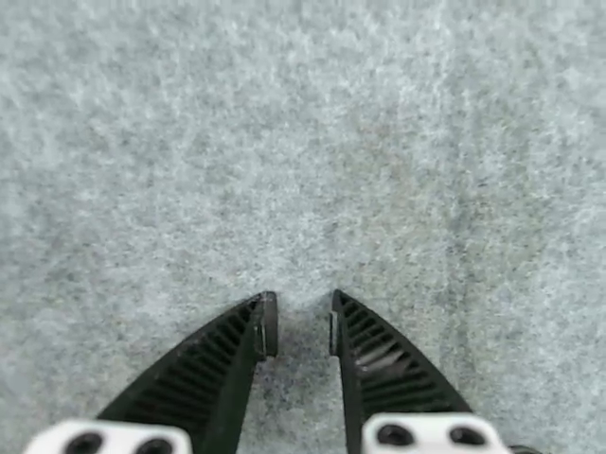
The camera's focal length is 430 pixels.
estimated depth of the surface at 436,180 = 11.4 centimetres
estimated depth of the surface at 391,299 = 12.5 centimetres
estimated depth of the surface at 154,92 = 10.2 centimetres
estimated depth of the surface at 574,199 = 11.9 centimetres
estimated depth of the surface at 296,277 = 11.9 centimetres
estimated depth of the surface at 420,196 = 11.5 centimetres
